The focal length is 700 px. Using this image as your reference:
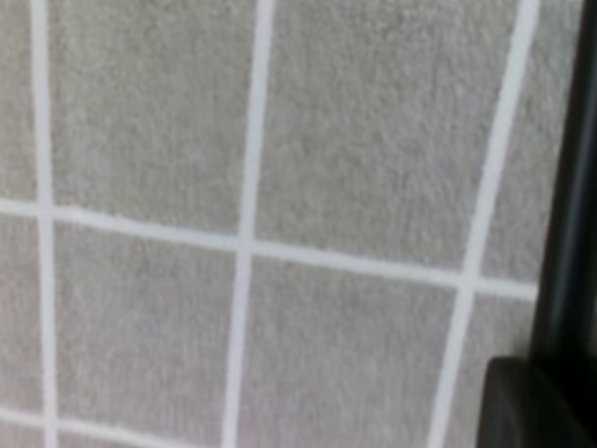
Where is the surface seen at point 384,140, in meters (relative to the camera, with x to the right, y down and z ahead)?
(0.014, -0.014, 0.115)

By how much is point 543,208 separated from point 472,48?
2.9 centimetres

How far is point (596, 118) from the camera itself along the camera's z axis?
9.4 cm

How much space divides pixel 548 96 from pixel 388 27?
27mm

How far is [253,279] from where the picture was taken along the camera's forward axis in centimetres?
12.7

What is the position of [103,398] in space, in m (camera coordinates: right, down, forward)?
(-0.040, 0.036, 0.142)

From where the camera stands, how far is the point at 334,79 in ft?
0.37

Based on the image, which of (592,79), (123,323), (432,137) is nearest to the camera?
(592,79)

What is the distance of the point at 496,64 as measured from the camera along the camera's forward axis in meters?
0.11

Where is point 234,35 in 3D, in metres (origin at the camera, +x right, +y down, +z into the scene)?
(-0.010, -0.030, 0.112)

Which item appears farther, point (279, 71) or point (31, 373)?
point (31, 373)

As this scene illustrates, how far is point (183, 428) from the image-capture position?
142 mm

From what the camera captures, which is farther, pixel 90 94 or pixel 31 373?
pixel 31 373

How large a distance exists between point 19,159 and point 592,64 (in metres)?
0.09

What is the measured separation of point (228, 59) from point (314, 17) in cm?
1.5

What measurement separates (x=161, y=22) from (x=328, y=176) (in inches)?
1.44

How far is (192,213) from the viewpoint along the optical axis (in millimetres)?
124

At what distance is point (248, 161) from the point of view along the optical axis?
11.9cm

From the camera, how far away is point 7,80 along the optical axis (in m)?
0.12

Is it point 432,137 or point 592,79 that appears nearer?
point 592,79

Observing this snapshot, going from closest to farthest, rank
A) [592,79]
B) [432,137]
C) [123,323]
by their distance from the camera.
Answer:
[592,79] < [432,137] < [123,323]

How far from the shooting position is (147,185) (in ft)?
0.40

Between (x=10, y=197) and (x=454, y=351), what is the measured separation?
8.5 cm
